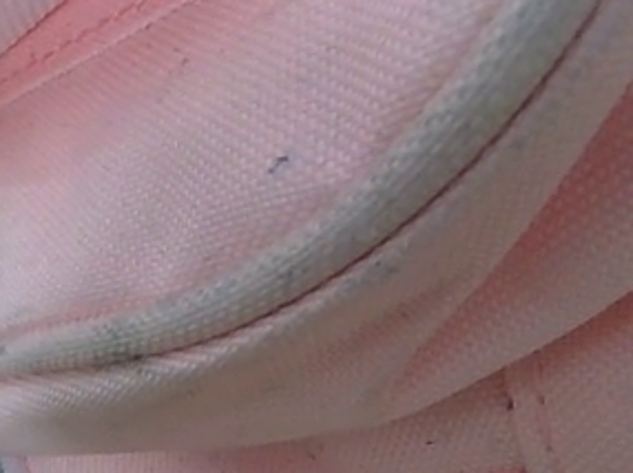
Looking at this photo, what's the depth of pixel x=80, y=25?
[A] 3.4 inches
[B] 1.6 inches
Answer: [A]
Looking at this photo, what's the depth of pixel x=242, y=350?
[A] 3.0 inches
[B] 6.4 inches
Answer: [A]
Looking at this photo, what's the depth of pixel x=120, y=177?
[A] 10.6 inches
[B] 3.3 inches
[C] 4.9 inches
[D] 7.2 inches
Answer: [B]
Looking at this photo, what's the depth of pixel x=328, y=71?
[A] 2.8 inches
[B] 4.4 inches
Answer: [A]
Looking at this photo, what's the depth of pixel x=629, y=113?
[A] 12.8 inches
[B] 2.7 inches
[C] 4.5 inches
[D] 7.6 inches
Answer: [B]
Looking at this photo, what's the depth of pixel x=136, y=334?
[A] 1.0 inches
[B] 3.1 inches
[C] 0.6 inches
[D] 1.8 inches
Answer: [B]
